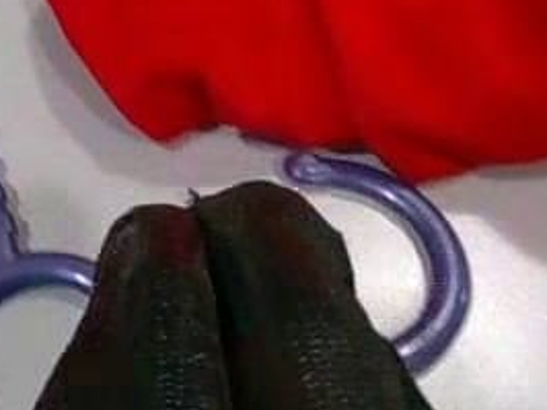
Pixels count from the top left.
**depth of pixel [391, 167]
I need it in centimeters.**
About 19 centimeters.

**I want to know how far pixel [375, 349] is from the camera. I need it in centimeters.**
About 7 centimeters.

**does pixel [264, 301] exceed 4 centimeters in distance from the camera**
Yes.

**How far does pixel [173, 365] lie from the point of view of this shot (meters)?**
About 0.06 meters.

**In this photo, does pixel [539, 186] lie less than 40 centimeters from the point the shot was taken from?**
Yes.

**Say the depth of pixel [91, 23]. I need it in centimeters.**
About 19 centimeters.

